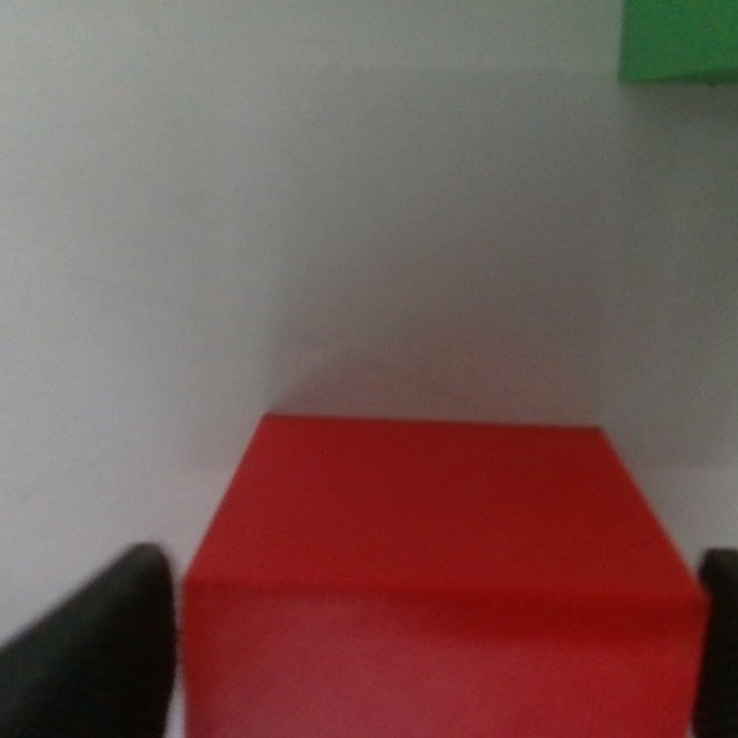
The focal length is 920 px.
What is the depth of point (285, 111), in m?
0.12
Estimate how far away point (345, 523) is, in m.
0.10
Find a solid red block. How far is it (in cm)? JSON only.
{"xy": [443, 591], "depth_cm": 8.8}
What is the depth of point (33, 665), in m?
0.09
